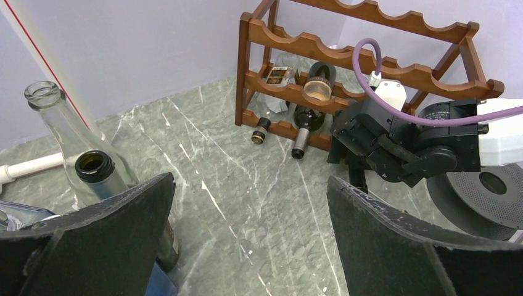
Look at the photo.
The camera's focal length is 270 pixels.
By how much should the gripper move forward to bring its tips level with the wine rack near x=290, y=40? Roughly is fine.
Something like 358 mm.
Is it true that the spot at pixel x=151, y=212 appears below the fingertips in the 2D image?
Yes.
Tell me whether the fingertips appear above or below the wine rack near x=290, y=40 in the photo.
The fingertips appear below the wine rack near x=290, y=40 in the photo.
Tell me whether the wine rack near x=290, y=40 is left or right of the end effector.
Looks like right.
